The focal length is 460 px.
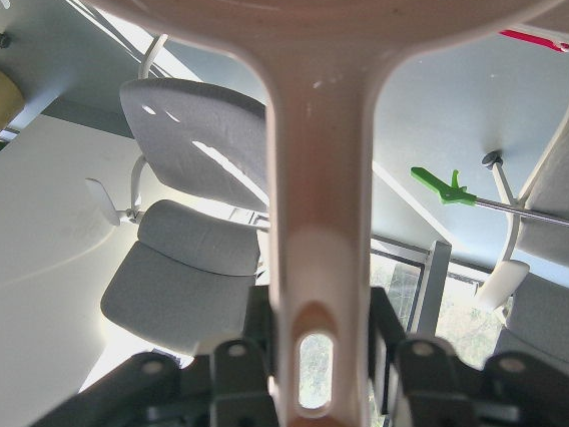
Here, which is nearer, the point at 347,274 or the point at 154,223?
the point at 347,274

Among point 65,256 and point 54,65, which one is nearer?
point 65,256

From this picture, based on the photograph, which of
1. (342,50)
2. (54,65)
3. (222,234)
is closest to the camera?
(342,50)

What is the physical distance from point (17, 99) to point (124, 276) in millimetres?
999

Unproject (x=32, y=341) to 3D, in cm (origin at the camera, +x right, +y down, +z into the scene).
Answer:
(-70.8, 35.9, 129.9)

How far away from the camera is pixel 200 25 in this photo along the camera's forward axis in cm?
13.6

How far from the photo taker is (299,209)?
0.428 ft

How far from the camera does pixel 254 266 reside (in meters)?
1.265

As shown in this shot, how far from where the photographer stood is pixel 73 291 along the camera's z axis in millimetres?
1378

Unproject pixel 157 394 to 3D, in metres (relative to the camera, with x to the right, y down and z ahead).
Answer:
(-0.027, 0.038, 0.099)

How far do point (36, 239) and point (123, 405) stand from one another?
5.129 feet

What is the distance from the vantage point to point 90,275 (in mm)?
1406

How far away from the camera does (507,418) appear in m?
0.100

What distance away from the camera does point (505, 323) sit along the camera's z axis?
102.3cm

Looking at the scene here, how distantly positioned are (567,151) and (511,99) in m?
0.269

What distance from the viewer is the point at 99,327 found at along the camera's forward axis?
4.355 feet

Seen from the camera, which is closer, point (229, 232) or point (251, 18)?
point (251, 18)

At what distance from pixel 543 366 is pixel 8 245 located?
163.1 cm

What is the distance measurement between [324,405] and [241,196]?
1.172 metres

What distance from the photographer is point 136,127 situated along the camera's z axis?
1.213 meters

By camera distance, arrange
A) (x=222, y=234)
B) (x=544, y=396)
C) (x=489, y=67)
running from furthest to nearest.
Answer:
(x=222, y=234) > (x=489, y=67) > (x=544, y=396)

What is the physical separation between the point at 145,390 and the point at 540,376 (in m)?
0.083

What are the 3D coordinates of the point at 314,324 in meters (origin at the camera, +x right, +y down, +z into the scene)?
(0.009, 0.032, 0.134)
